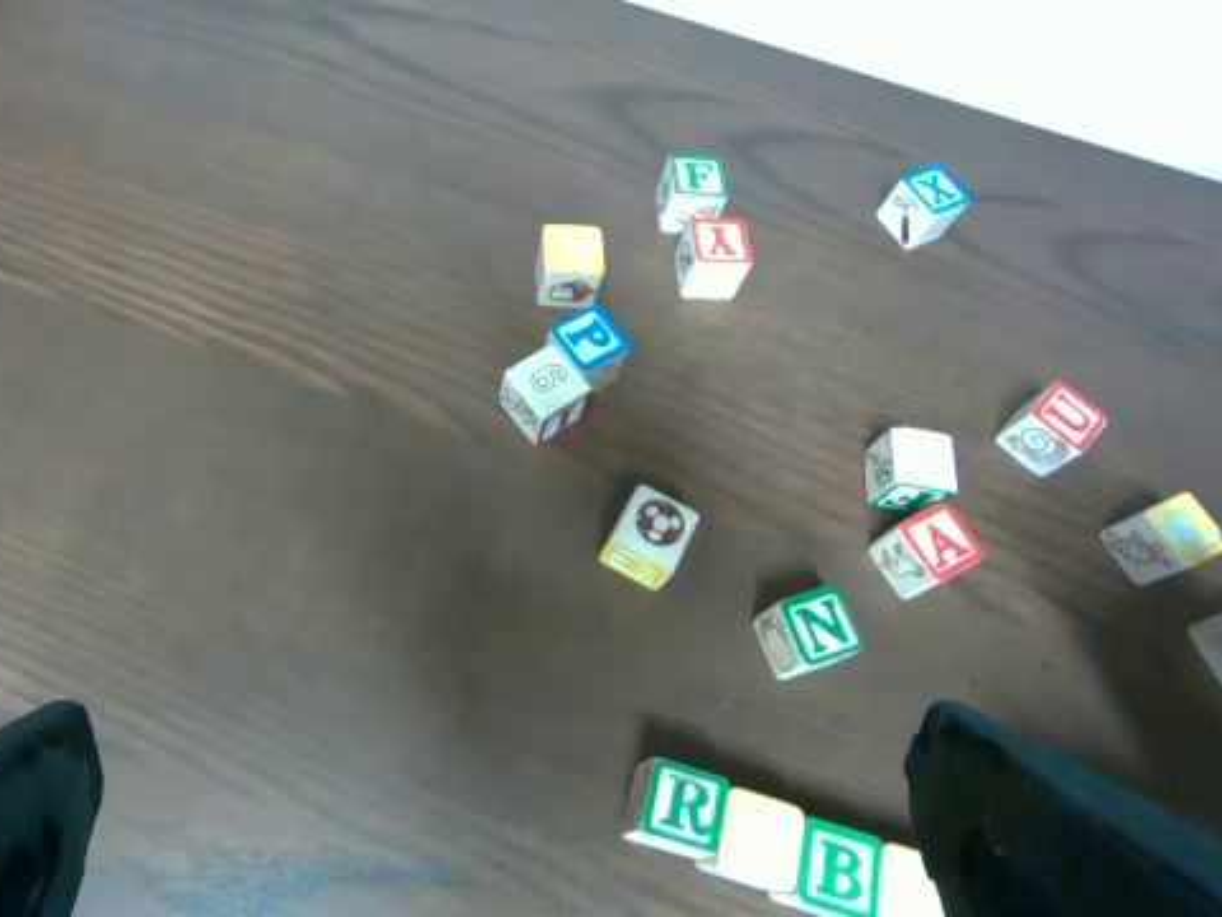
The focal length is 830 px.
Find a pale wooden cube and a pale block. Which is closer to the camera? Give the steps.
Pale wooden cube: pixel (653, 533), depth ≈ 35.4 cm
Pale block: pixel (930, 199), depth ≈ 45.7 cm
Compare the depths: 35.4 < 45.7
Closer to the camera: pale wooden cube
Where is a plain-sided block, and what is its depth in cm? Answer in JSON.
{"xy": [907, 457], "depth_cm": 38.2}
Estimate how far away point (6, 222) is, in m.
0.43
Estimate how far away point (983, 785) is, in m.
0.08
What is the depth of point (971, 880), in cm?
8.1
